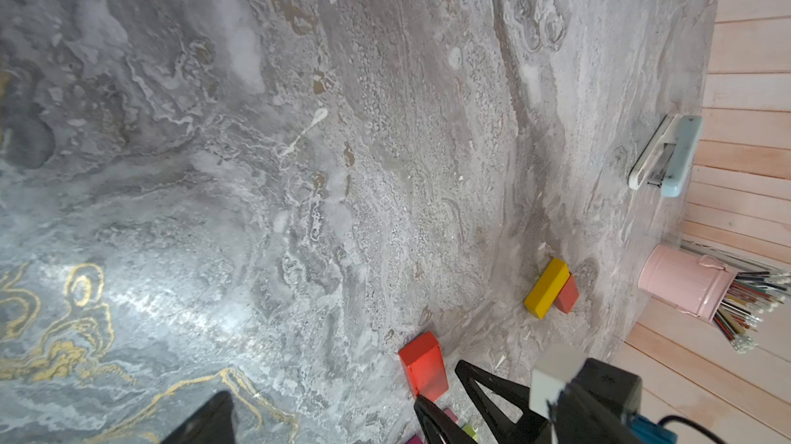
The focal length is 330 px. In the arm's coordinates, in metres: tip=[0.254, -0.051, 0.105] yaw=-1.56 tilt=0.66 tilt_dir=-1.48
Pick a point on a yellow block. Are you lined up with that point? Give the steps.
Yellow block: at (554, 277)
Going straight down, the gripper lands at: (283, 262)
Offset right in the picture: about 0.265 m
Offset up in the picture: about -0.108 m
Picture right, in the arm's axes = (cos(yaw), sin(yaw)) = (cos(-1.56), sin(-1.56)) = (0.011, -1.000)
Picture up, in the arm's axes = (-sin(yaw), cos(yaw)) = (1.000, 0.011)
Move = offset right * picture right + offset up * picture up = 0.265 * (0.011, -1.000) + (-0.108) * (1.000, 0.011) = (-0.105, -0.266) m
Target = tip + move = (0.254, -0.051) + (-0.105, -0.266) = (0.149, -0.317) m
Distance to move = sqrt((-0.105)^2 + (-0.266)^2) = 0.286 m
Lined up (within 0.02 m)? 0.286 >= 0.02, so no
